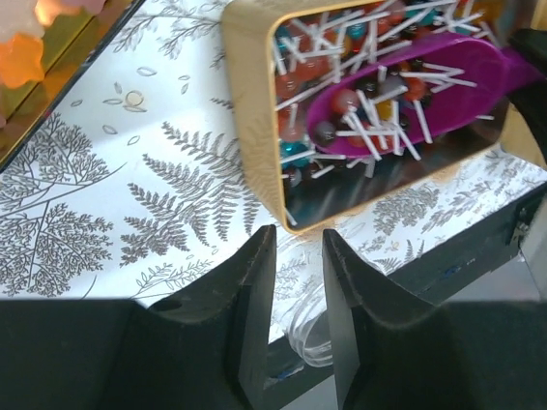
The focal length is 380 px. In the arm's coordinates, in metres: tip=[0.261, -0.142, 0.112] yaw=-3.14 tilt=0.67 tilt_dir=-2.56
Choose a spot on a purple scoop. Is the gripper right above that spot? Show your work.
Purple scoop: pixel (499, 72)
Going straight down, the gripper lands at: (210, 151)
Error right in the picture ≈ 0.151 m
Error up in the picture ≈ 0.040 m
Picture right, in the arm's axes = (cos(yaw), sin(yaw)) = (cos(-3.14), sin(-3.14)) = (-1.000, -0.002)
Picture up, in the arm's axes = (-sin(yaw), cos(yaw)) = (0.002, -1.000)
Move = error right × picture right + error up × picture up = 0.151 × (-1.000, -0.002) + 0.040 × (0.002, -1.000) = (-0.151, -0.040) m
New position = tip + move = (0.261, -0.142) + (-0.151, -0.040) = (0.110, -0.182) m
Length of the move = √((-0.151)² + (-0.040)²) = 0.156 m
Lined up (within 0.02 m)? 0.156 ≥ 0.02, so no
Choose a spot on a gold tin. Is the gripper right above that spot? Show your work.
Gold tin: pixel (249, 20)
Going straight down, the gripper lands at: (210, 151)
Error right in the picture ≈ 0.014 m
Error up in the picture ≈ 0.072 m
Picture right, in the arm's axes = (cos(yaw), sin(yaw)) = (cos(-3.14), sin(-3.14)) = (-1.000, -0.002)
Picture up, in the arm's axes = (-sin(yaw), cos(yaw)) = (0.002, -1.000)
Move = error right × picture right + error up × picture up = 0.014 × (-1.000, -0.002) + 0.072 × (0.002, -1.000) = (-0.014, -0.072) m
New position = tip + move = (0.261, -0.142) + (-0.014, -0.072) = (0.247, -0.214) m
Length of the move = √((-0.014)² + (-0.072)²) = 0.073 m
Lined up (within 0.02 m)? 0.073 ≥ 0.02, so no
